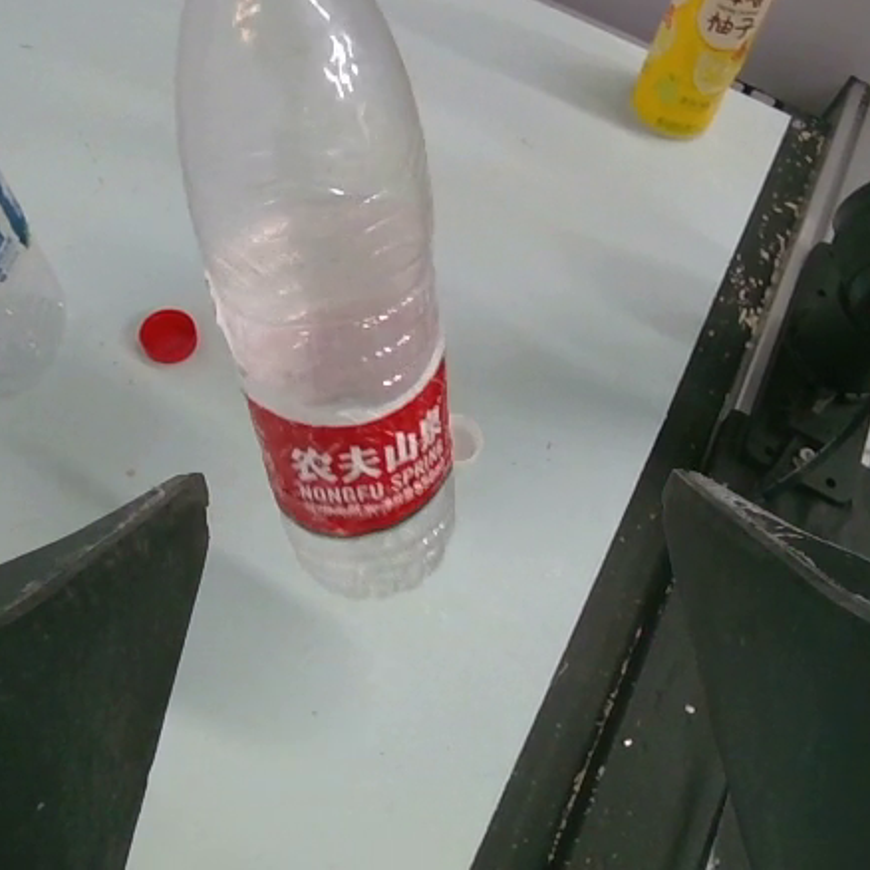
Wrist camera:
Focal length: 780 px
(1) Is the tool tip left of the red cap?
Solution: No
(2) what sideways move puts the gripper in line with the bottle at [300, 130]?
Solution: Should be 1.2 inches to the left.
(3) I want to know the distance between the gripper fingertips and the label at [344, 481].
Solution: Distance is 3.3 inches.
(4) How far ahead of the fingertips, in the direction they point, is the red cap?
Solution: Something like 9.4 inches.
